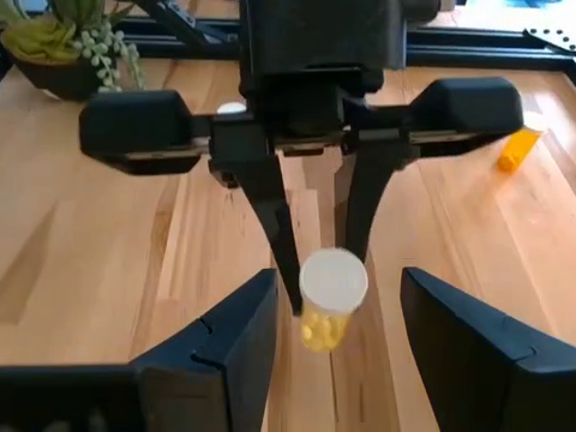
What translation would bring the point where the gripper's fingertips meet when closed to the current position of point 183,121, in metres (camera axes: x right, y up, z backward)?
(-0.058, 0.056, -0.048)

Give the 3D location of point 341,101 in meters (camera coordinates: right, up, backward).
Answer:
(0.024, 0.050, -0.169)

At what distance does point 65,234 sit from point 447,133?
0.314 m

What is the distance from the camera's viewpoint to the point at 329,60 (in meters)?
0.139

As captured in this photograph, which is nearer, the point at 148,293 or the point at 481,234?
the point at 148,293

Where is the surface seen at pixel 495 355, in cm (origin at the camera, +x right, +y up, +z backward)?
(3.4, -2.3, -6.2)

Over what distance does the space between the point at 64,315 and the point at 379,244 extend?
256 millimetres

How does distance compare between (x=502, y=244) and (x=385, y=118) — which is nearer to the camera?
(x=385, y=118)

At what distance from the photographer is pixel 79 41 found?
15.75 inches

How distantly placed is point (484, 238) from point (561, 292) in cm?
7.5

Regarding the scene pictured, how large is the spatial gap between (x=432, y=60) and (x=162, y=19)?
1.127 ft

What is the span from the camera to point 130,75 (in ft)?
1.479

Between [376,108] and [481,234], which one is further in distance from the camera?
[481,234]

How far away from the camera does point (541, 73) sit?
1.685 ft

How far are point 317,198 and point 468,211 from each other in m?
0.146

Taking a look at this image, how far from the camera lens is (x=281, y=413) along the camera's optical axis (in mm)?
257

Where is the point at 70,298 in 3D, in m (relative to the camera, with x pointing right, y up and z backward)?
(-0.165, -0.063, -0.304)

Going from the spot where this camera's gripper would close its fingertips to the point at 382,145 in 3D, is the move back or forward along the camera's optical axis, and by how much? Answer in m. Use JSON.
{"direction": "forward", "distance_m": 0.067}

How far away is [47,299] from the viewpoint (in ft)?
0.994

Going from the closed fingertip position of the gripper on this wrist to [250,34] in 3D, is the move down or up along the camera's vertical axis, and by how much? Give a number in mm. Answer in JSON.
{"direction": "up", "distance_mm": 82}

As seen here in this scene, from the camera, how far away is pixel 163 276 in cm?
31.7

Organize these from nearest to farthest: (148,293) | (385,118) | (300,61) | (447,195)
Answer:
1. (300,61)
2. (385,118)
3. (148,293)
4. (447,195)

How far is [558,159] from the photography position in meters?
0.413

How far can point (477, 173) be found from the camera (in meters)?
0.396

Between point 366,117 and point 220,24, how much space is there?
43.0 centimetres

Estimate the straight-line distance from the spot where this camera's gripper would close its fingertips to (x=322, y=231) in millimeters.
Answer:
239

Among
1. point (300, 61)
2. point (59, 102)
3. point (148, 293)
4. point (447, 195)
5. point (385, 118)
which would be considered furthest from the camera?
point (59, 102)
